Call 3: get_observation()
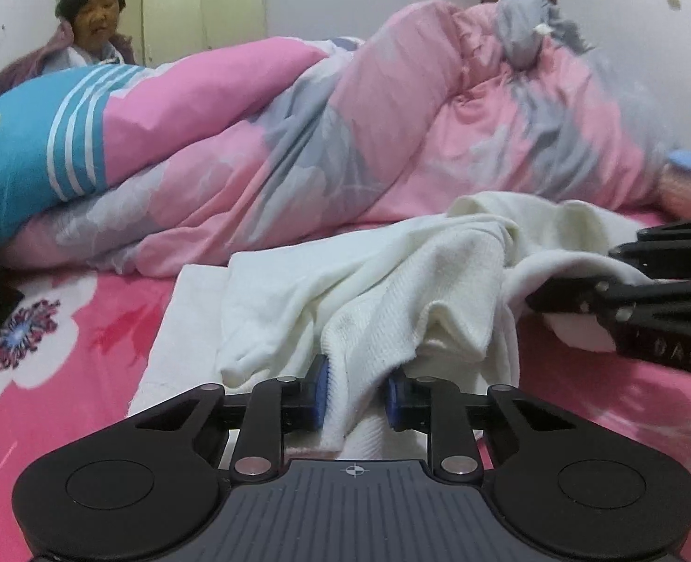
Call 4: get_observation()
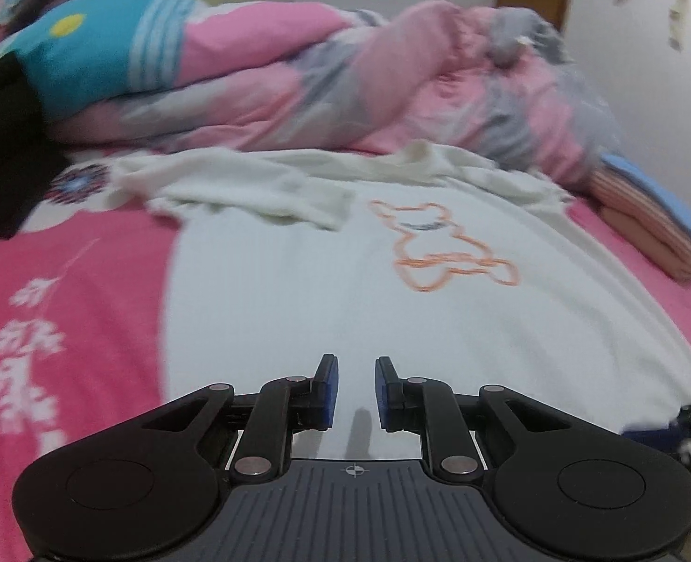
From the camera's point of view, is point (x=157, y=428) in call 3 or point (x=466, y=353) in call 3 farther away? Point (x=466, y=353) in call 3
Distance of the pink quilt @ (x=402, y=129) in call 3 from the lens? Around 388 mm
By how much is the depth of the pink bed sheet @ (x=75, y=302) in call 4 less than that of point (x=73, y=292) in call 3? 129 mm
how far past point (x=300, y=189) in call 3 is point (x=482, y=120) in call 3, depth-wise Around 80 mm
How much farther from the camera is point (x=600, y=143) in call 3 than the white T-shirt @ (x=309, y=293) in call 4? 115 mm
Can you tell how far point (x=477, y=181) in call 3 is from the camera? Around 386 mm
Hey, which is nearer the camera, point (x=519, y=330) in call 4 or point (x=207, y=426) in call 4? Point (x=207, y=426) in call 4
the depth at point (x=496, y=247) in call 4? Around 368 mm
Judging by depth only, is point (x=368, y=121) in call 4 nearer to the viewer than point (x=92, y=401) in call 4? No
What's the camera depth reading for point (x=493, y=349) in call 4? Around 239 mm
